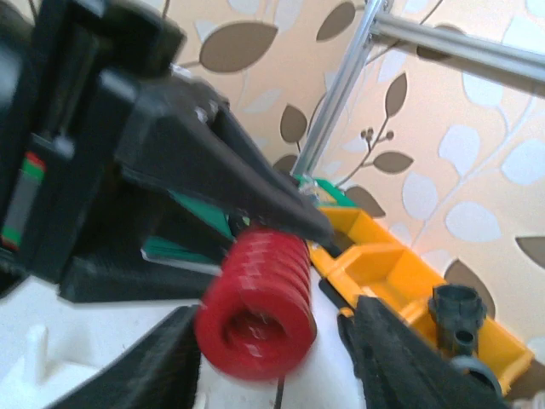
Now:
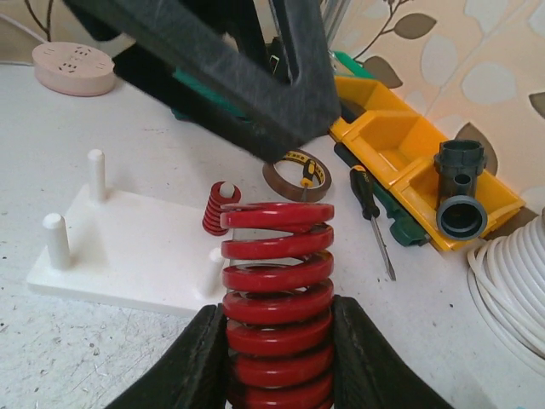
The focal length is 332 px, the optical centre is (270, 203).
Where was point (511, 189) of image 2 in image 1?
[514, 337]
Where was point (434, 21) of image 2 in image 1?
[411, 160]
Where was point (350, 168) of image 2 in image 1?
[337, 310]
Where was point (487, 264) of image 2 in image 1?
out of view
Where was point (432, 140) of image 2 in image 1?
[421, 274]
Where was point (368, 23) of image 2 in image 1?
[348, 155]
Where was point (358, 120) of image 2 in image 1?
[343, 256]
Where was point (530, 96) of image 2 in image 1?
[517, 239]
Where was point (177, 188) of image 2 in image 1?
hidden
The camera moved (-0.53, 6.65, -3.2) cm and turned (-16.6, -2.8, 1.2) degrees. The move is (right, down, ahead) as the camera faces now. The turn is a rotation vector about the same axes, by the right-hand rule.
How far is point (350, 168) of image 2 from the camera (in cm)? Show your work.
In image 1: (337, 310)
Lens distortion: small
Without the rotation = (337, 310) rotated by (16.6, 2.8, -1.2) degrees = (352, 209)
Shift in y = 209 - 168 = 41 px
Pixels from centre = 209 - 203 = 6 px
Depth = (focal length · move down - pixels from centre · move ahead) / shift = (332 · 6.65 - 6 · (-3.2)) / 41 = (2207.8 - (-19.2)) / 41 = 2227 / 41 = 54.3 cm
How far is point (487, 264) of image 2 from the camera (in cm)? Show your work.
In image 1: out of view, so can't triangulate
Estimated depth ≈ 43.1 cm
